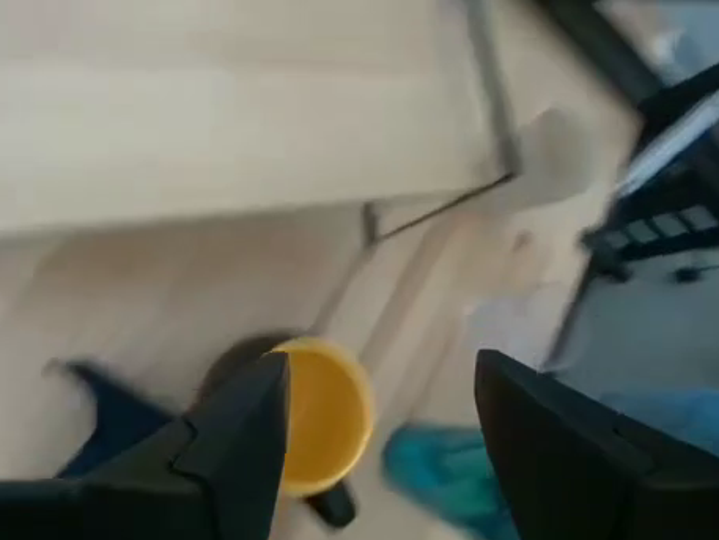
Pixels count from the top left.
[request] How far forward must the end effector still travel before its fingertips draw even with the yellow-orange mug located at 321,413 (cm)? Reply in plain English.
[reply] Only counting the approach direction, the yellow-orange mug located at 321,413 is forward of the fingertip plane by 17.9 centimeters.
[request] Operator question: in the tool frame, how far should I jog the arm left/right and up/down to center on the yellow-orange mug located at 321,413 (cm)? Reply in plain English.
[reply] The alignment correction needed for the yellow-orange mug located at 321,413 in the gripper frame is 2.2 centimeters to the left and 12.9 centimeters down.
